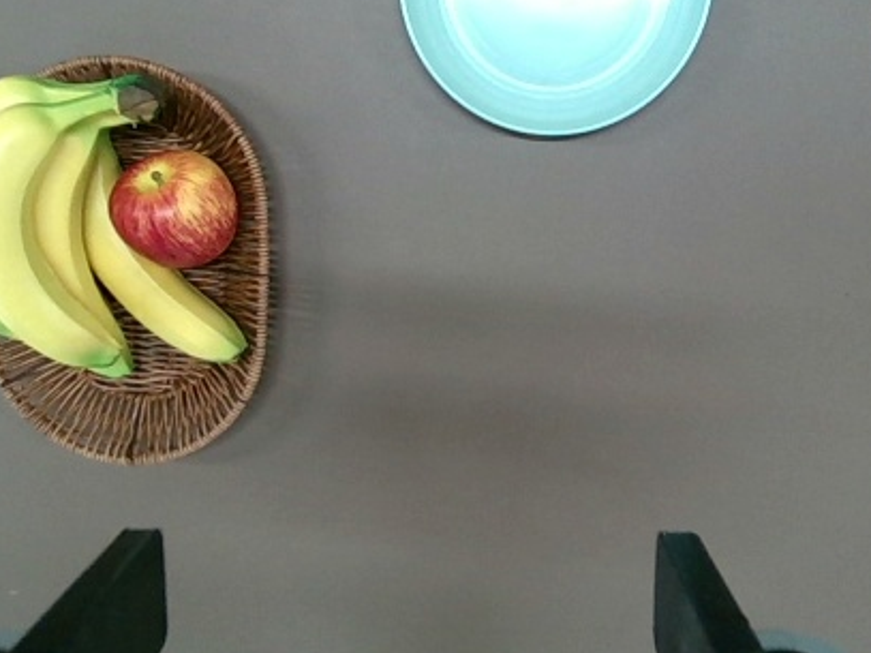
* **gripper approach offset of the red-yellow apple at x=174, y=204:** 35.1 cm
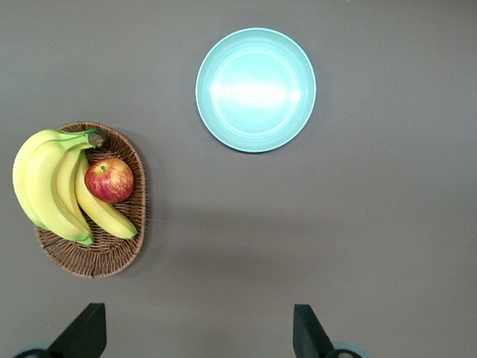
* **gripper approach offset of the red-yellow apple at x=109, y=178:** 35.1 cm
